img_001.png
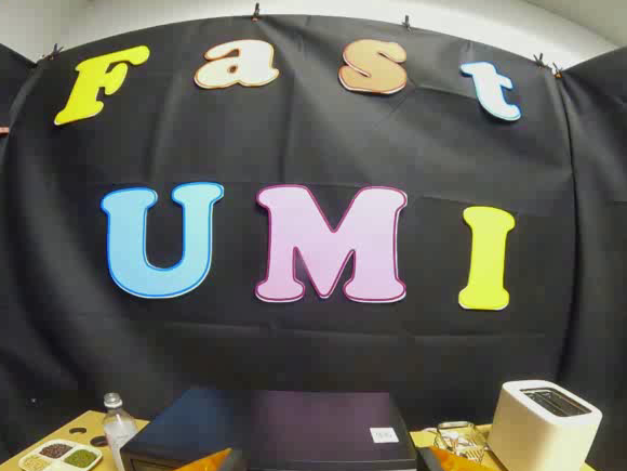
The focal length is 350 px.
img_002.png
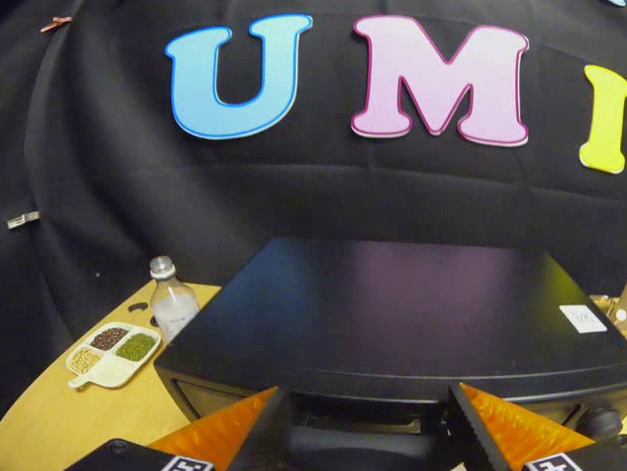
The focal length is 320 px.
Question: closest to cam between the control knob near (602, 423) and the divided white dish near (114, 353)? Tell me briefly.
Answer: The control knob is closer to the camera.

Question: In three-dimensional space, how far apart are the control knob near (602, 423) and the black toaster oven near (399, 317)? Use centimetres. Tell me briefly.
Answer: My estimate is 17 cm.

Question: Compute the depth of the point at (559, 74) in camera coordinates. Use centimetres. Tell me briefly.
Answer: About 48 cm from the camera.

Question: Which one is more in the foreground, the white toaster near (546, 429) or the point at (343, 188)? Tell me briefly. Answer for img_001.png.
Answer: It looks like the white toaster near (546, 429) is nearer.

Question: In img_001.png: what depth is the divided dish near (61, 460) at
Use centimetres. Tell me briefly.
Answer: 39 cm from the camera.

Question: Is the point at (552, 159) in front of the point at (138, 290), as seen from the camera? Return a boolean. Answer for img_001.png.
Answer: false

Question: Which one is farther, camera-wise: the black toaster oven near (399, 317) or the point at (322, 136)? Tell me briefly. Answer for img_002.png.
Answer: It would be the point at (322, 136).

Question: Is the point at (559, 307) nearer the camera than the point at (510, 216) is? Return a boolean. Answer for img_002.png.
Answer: true

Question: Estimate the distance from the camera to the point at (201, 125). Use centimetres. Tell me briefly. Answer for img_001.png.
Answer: Maybe 89 cm.

